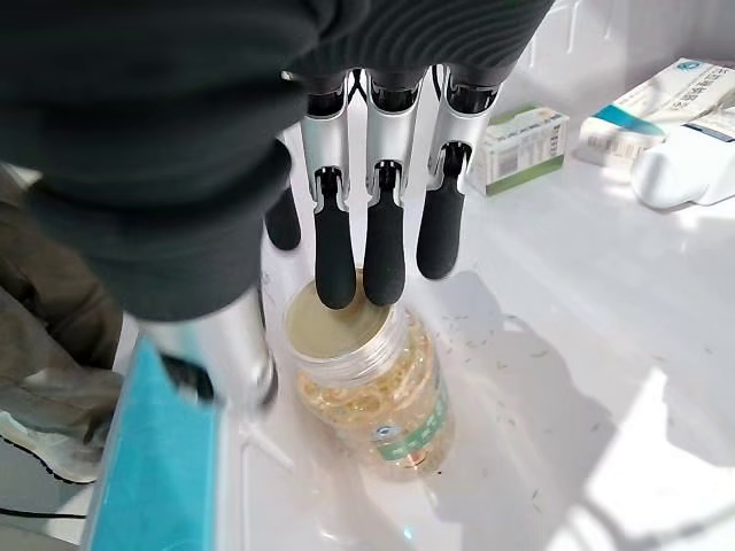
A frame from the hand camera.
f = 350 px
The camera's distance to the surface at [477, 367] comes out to 181 mm.
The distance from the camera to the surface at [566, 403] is 157 mm.
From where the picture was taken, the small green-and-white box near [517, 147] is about 259 mm away.
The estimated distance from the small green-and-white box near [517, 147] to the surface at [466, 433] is 204 mm.
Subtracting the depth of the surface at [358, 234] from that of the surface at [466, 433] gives -112 mm.
